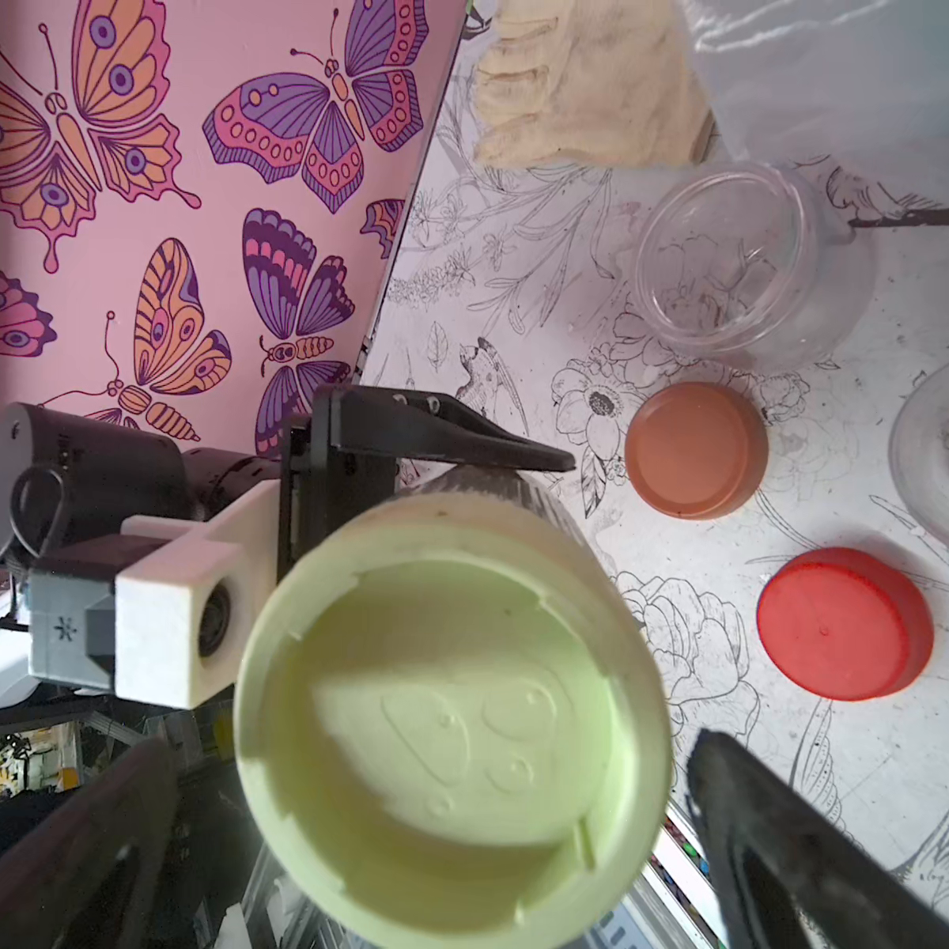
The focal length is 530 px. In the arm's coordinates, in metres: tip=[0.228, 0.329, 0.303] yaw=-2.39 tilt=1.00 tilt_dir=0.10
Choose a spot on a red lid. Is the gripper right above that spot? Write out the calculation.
Red lid: at (846, 624)
Going straight down, the gripper lands at: (858, 605)
Error right in the image ≈ -0.005 m
Error up in the image ≈ -0.010 m
Image right, in the arm's axes = (cos(yaw), sin(yaw)) = (cos(-2.39), sin(-2.39)) = (-0.731, -0.683)
Image up, in the arm's axes = (-sin(yaw), cos(yaw)) = (0.683, -0.731)
Move = error right × image right + error up × image up = -0.005 × (-0.731, -0.683) + (-0.010) × (0.683, -0.731) = (-0.003, 0.011) m
Goal = tip + move = (0.228, 0.329) + (-0.003, 0.011) = (0.225, 0.340) m
Distance to move = √((-0.003)² + 0.011²) = 0.011 m
Lined up (within 0.02 m)? 0.011 < 0.02, so yes
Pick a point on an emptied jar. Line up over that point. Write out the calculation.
Emptied jar: at (751, 268)
Going straight down, the gripper lands at: (858, 605)
Error right in the image ≈ -0.016 m
Error up in the image ≈ 0.144 m
Image right, in the arm's axes = (cos(yaw), sin(yaw)) = (cos(-2.39), sin(-2.39)) = (-0.731, -0.683)
Image up, in the arm's axes = (-sin(yaw), cos(yaw)) = (0.683, -0.731)
Move = error right × image right + error up × image up = -0.016 × (-0.731, -0.683) + 0.144 × (0.683, -0.731) = (0.110, -0.094) m
Goal = tip + move = (0.228, 0.329) + (0.110, -0.094) = (0.338, 0.235) m
Distance to move = √(0.110² + (-0.094)²) = 0.145 m
Lined up before the move (within 0.02 m)? 0.145 ≥ 0.02, so no
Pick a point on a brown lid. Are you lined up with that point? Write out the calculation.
Brown lid: at (698, 446)
Going straight down, the gripper lands at: (858, 605)
Error right in the image ≈ -0.078 m
Error up in the image ≈ 0.079 m
Image right, in the arm's axes = (cos(yaw), sin(yaw)) = (cos(-2.39), sin(-2.39)) = (-0.731, -0.683)
Image up, in the arm's axes = (-sin(yaw), cos(yaw)) = (0.683, -0.731)
Move = error right × image right + error up × image up = -0.078 × (-0.731, -0.683) + 0.079 × (0.683, -0.731) = (0.111, -0.004) m
Goal = tip + move = (0.228, 0.329) + (0.111, -0.004) = (0.339, 0.325) m
Distance to move = √(0.111² + (-0.004)²) = 0.111 m
Lined up (within 0.02 m)? 0.111 ≥ 0.02, so no
